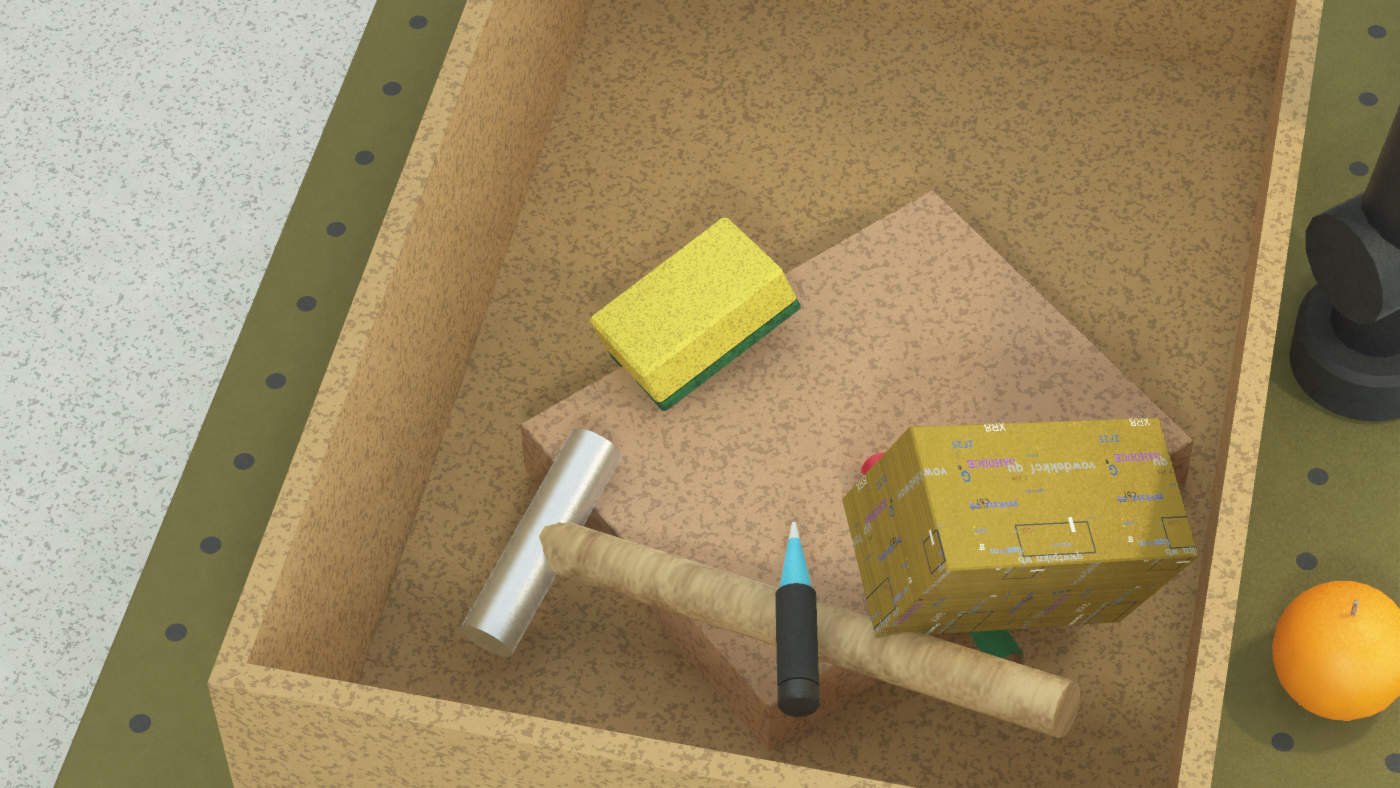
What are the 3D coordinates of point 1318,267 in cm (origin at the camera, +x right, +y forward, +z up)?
(29.8, 149.7, 6.1)

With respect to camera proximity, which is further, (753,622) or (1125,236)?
(1125,236)

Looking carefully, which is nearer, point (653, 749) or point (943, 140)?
point (653, 749)

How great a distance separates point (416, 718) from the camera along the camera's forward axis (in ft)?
4.075

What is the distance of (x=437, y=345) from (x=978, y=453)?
30.5 centimetres

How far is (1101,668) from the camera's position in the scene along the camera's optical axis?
4.758 ft

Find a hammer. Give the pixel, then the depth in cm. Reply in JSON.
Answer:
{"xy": [731, 603], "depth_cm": 138.4}

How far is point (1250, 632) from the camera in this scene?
146.5 centimetres

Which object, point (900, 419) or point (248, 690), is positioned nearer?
point (248, 690)

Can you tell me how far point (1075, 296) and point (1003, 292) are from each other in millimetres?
63

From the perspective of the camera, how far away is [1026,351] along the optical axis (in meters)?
1.518

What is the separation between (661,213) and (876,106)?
13.7 cm

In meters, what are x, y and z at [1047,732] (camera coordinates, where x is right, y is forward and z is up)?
(0.146, 1.311, -0.143)

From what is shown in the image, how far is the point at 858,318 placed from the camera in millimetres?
1532

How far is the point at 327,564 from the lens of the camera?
136.0 cm

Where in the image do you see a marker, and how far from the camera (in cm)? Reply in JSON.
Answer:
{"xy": [796, 635], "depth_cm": 134.0}

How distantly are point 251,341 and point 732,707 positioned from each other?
0.331 m

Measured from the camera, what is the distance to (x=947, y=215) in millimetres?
1573

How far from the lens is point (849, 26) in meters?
1.710
